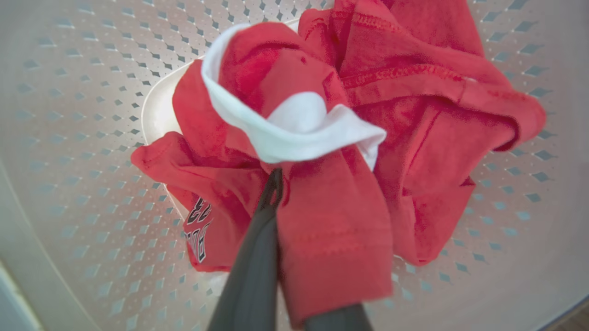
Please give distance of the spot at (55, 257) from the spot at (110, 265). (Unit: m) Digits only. 0.032
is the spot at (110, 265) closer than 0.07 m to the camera no
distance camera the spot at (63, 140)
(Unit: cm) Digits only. 13.1
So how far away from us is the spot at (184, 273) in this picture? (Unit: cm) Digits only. 18.4
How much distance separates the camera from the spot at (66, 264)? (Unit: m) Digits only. 0.118
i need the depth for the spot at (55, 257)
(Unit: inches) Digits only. 4.5
